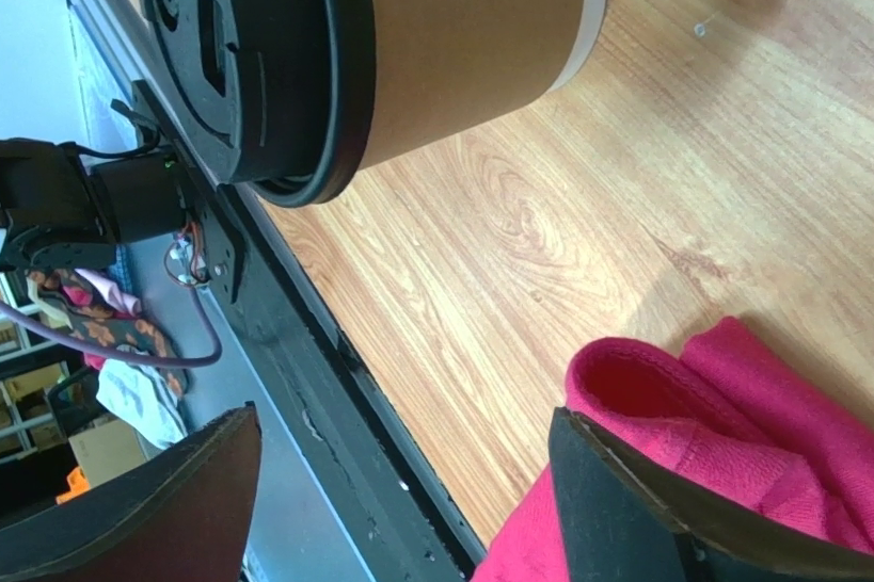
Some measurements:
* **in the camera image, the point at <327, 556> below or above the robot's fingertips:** Below.
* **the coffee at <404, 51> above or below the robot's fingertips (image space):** Above.
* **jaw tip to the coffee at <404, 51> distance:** 78 mm.
